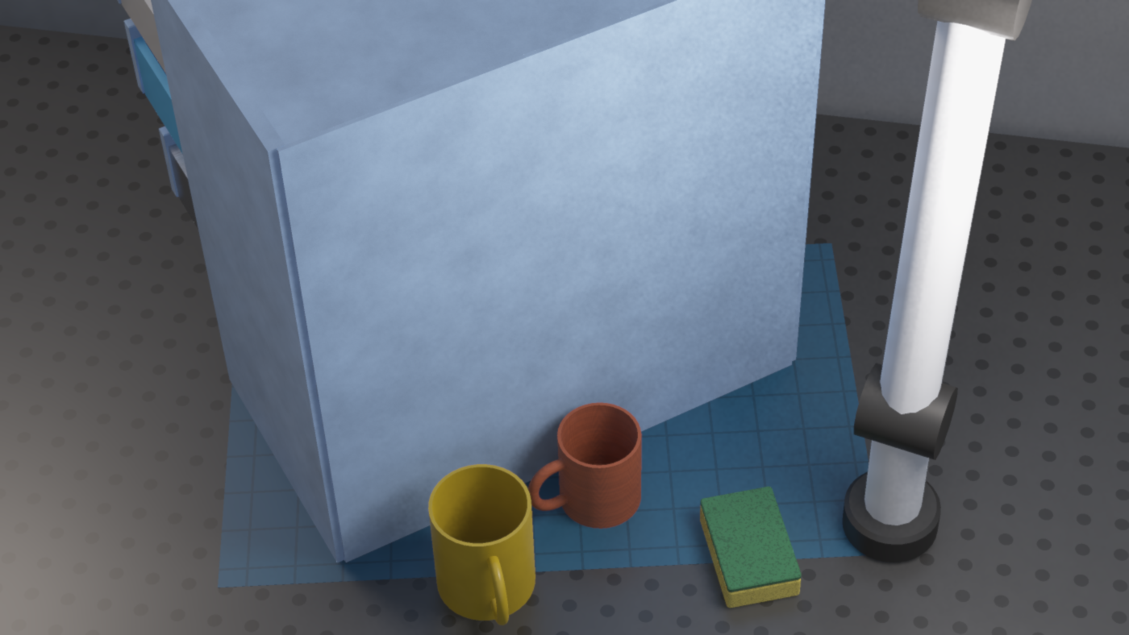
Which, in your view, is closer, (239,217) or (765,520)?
(239,217)

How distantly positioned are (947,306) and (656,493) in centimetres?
38.2

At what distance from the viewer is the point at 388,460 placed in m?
1.95

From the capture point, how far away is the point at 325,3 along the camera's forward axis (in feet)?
5.74

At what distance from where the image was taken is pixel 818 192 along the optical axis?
7.605ft

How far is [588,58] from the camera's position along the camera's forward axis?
1.74 meters

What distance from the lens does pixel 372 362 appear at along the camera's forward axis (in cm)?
185.3

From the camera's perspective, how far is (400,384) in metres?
1.89

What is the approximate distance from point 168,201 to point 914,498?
84.5 cm

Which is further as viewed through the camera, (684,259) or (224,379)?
(224,379)

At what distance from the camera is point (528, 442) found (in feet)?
6.68

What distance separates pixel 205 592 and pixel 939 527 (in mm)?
658

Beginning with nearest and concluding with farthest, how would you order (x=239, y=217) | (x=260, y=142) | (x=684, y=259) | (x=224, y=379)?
1. (x=260, y=142)
2. (x=239, y=217)
3. (x=684, y=259)
4. (x=224, y=379)

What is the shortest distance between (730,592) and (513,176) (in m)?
0.43

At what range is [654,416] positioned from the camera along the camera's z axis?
6.916 ft

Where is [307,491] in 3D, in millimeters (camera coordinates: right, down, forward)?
(-229, 155, 2019)

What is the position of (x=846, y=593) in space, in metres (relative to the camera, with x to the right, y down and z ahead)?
(0.248, 0.243, 1.988)
